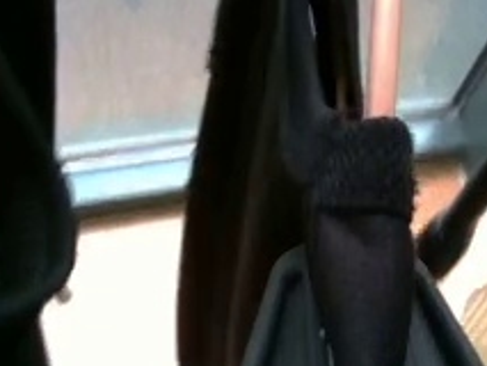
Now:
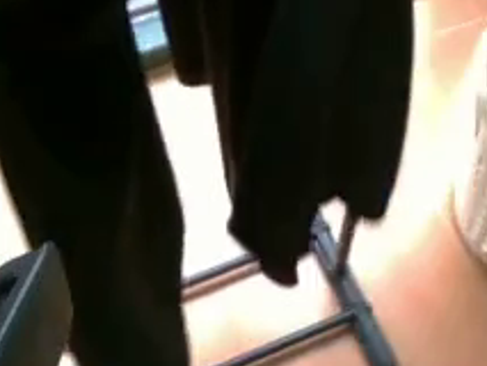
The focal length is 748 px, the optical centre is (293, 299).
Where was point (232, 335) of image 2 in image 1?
out of view
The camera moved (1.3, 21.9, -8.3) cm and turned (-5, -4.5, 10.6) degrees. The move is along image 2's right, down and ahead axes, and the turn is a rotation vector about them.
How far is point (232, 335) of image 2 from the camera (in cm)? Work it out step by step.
Same point in image 1: out of view, so can't triangulate
Estimated depth ~ 124.9 cm
